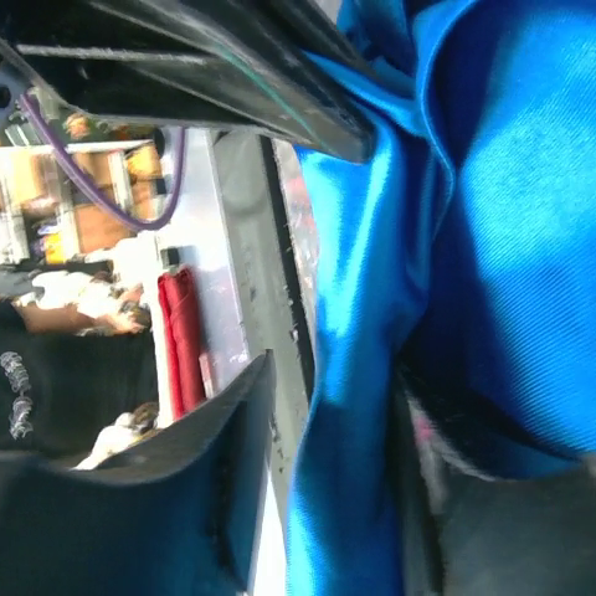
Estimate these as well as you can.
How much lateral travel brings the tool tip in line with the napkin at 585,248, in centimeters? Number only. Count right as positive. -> 4.4
